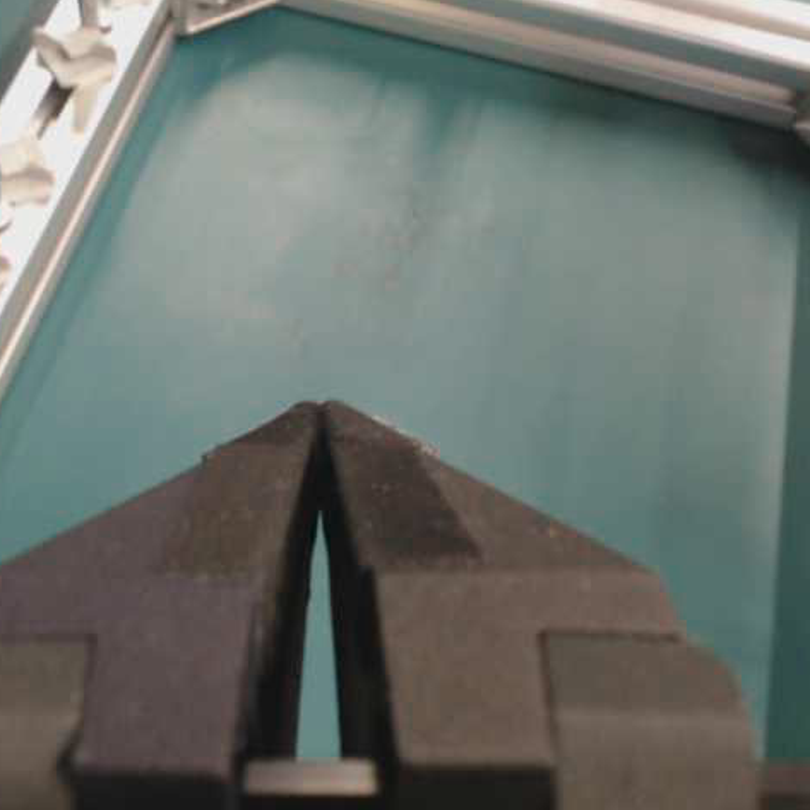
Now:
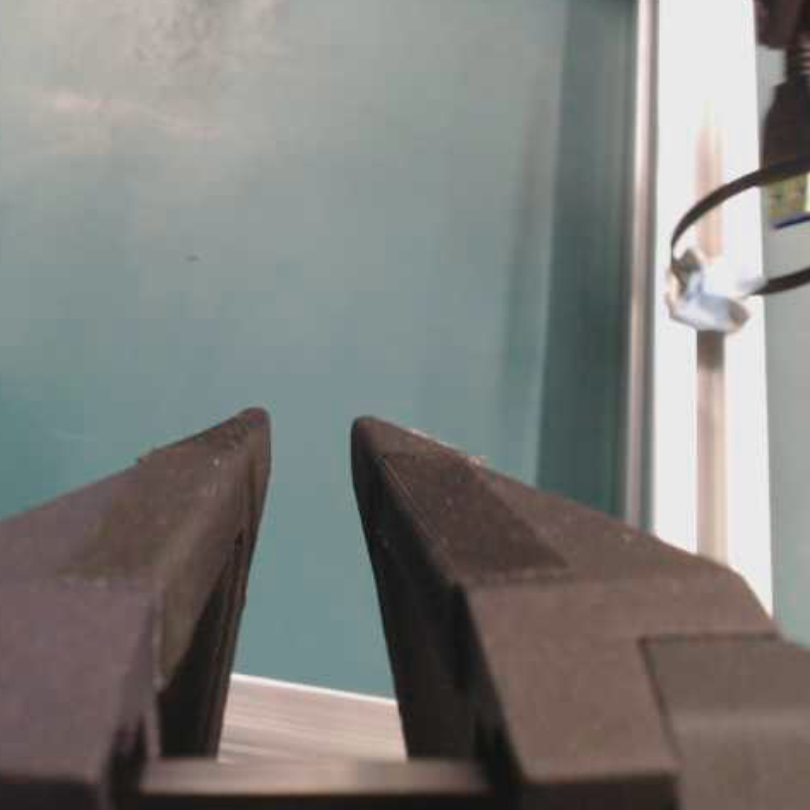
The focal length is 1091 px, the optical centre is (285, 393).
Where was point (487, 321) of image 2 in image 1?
[708, 609]
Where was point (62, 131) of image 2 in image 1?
[255, 346]
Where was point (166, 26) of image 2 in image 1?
[370, 238]
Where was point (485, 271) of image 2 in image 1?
[707, 549]
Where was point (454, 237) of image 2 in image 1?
[673, 506]
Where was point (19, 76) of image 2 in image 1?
[214, 281]
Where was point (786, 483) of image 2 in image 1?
out of view
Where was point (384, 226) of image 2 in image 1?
[596, 487]
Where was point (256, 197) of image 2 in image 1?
[458, 440]
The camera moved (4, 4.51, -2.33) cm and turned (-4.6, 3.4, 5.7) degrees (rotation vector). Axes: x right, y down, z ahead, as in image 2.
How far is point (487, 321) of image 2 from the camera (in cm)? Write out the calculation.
Same point in image 1: (708, 609)
Lens distortion: small
With the camera's turn undone = (708, 609) rotated by (4.6, -3.4, -5.7) degrees = (645, 477)
Disparity in x = 645 - 487 = 158 px
Pixels from centre = 645 - 285 = 360 px
Depth = (focal length * move right - pixels from centre * move ahead) / disparity = (1091 * 4 - 360 * (-2.33)) / 158 = (4364 - (-838.8)) / 158 = 5202.8 / 158 = 32.9 cm
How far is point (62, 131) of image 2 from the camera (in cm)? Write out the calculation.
Same point in image 1: (255, 346)
Lens distortion: small
With the camera's turn undone = (255, 346) rotated by (4.6, -3.4, -5.7) degrees = (181, 264)
Disparity in y = 264 - 131 = 133 px
Pixels from centre = 264 - 393 = -129 px
Depth = (focal length * move down - pixels from centre * move ahead) / disparity = (1091 * 4.51 - (-129) * (-2.33)) / 133 = (4920.41 - 300.57) / 133 = 4619.84 / 133 = 34.7 cm
